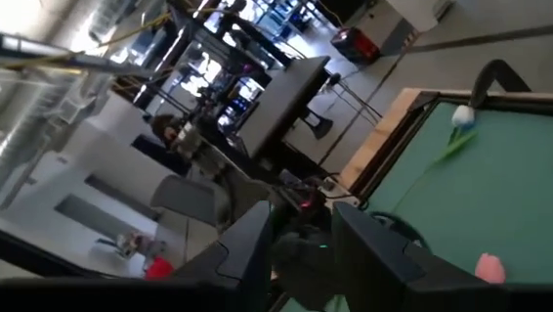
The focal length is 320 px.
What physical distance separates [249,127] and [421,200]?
98.9 centimetres

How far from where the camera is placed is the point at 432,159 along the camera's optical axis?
0.619 m

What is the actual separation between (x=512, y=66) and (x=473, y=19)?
76.1 centimetres

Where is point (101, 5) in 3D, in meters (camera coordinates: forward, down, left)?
(3.917, -1.874, 2.185)

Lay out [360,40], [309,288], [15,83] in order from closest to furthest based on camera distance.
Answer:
1. [309,288]
2. [360,40]
3. [15,83]

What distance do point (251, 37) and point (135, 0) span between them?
12.306 feet

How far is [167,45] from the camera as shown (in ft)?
16.102

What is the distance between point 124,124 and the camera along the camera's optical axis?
5.112 metres

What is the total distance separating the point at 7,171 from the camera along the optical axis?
419.3 cm

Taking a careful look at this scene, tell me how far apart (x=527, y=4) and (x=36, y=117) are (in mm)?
5217

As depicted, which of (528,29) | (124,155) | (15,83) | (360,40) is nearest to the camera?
(528,29)

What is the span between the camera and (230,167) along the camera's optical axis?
424 mm

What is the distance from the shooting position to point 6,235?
55.8 centimetres

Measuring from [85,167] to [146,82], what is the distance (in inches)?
66.37

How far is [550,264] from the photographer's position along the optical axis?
37.7 centimetres

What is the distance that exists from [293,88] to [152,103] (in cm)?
425.4

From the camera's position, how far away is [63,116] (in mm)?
4616

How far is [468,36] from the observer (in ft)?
7.456

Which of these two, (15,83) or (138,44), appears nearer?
(15,83)

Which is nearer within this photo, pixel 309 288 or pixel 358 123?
pixel 309 288

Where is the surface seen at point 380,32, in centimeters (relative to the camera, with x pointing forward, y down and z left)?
(361.2, -139.6, -117.8)

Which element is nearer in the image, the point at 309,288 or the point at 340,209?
the point at 340,209

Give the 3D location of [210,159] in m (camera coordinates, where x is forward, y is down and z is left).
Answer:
(0.442, 0.005, 0.092)
